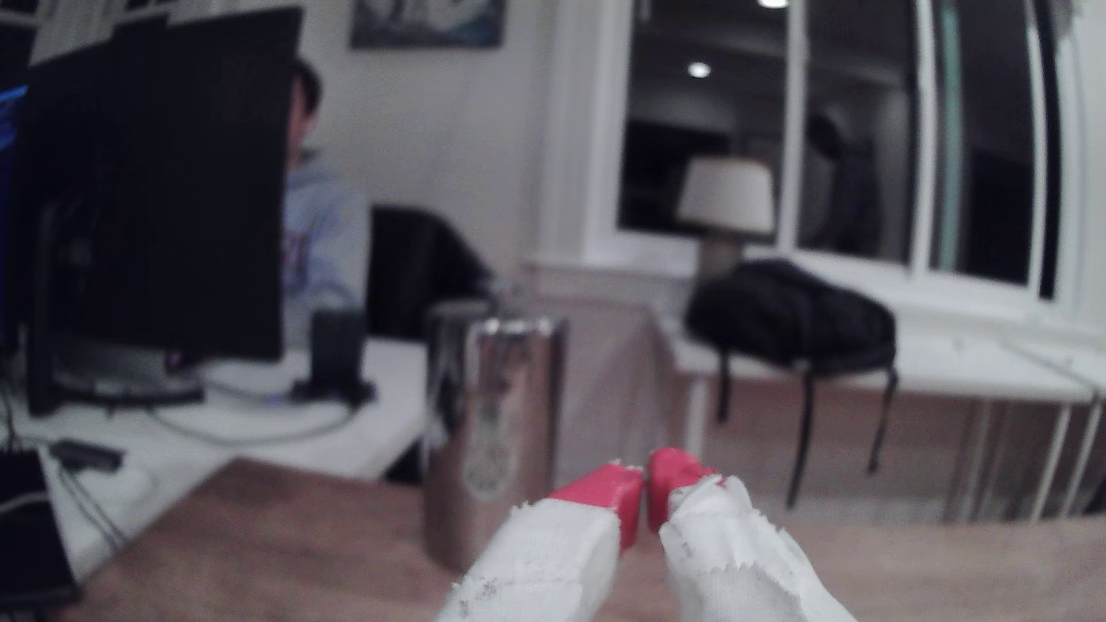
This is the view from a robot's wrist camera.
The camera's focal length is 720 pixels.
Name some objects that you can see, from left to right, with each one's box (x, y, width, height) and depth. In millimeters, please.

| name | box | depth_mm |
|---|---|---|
| black computer monitor | [12, 9, 290, 350] | 565 |
| white desk | [16, 340, 410, 239] | 525 |
| small black box | [50, 439, 74, 34] | 485 |
| black office chair | [366, 205, 127, 280] | 1504 |
| shiny metal canister | [422, 301, 145, 270] | 415 |
| table lamp | [677, 157, 98, 125] | 1329 |

